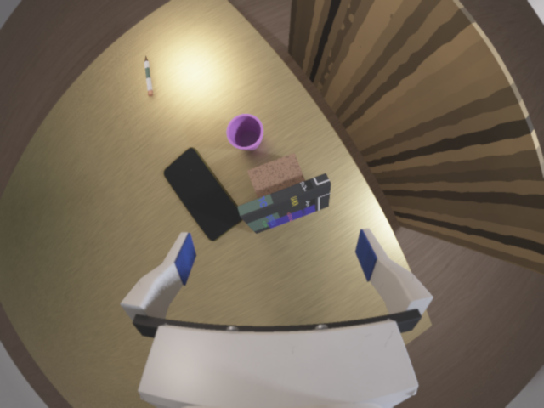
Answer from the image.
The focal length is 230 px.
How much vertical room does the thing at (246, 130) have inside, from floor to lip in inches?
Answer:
2
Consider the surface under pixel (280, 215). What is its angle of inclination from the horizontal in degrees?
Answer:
62
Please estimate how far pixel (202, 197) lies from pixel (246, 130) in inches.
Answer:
5
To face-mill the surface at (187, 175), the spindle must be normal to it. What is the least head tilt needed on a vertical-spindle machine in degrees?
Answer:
0
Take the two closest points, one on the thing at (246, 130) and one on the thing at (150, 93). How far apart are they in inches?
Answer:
8
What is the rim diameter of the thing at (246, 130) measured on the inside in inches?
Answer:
2
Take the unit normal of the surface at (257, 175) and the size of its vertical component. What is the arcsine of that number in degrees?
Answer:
90
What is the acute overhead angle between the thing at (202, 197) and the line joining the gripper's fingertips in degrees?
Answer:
54
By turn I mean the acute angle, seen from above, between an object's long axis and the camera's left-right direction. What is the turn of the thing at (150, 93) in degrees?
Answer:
73
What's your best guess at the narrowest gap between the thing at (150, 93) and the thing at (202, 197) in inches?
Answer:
6
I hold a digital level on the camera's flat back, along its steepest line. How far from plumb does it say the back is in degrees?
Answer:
86
